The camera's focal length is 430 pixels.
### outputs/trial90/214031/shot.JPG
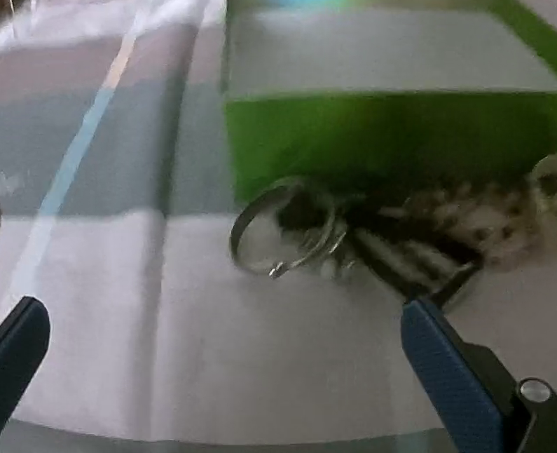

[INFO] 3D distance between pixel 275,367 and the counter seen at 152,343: 61 mm
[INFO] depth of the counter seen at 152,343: 201 mm
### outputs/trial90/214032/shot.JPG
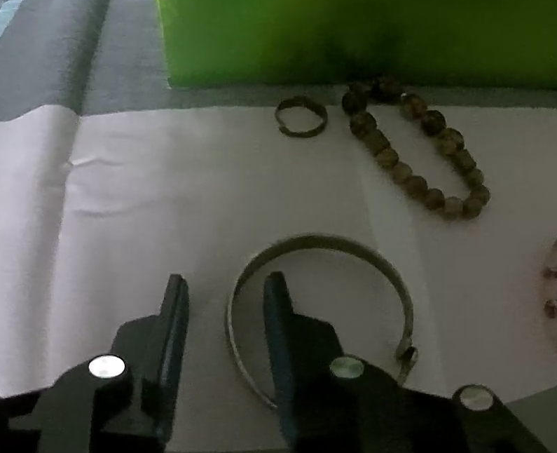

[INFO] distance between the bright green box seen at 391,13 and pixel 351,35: 20 mm
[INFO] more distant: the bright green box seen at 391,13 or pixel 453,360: The bright green box seen at 391,13
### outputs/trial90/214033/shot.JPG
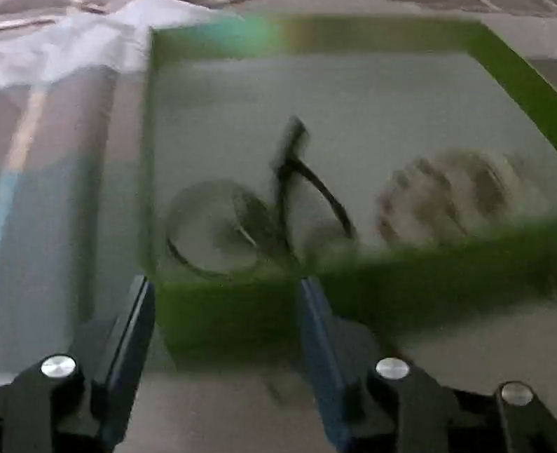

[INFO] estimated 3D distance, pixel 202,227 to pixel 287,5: 329 mm
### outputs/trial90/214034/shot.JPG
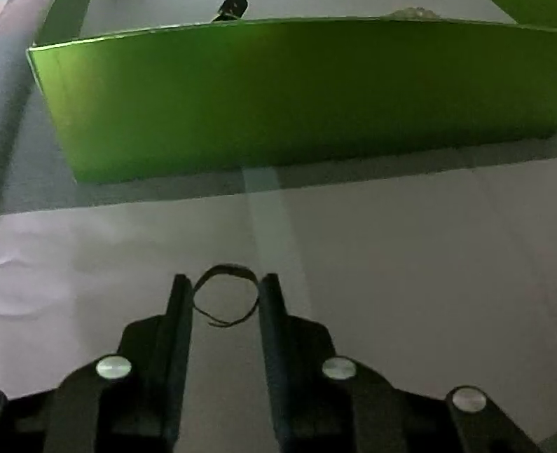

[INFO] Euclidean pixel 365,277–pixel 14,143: 185 mm
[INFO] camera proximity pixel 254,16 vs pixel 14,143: Pixel 14,143
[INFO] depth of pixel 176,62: 139 mm
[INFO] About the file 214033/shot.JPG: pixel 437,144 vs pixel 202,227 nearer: Pixel 202,227
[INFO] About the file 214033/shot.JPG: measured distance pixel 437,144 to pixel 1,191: 316 mm
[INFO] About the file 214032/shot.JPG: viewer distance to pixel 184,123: 173 mm
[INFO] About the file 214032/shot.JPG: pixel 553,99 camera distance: 204 mm
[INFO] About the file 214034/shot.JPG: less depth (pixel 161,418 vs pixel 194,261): Pixel 161,418
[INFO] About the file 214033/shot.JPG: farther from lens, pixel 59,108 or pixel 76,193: Pixel 59,108
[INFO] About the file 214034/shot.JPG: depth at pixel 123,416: 71 mm
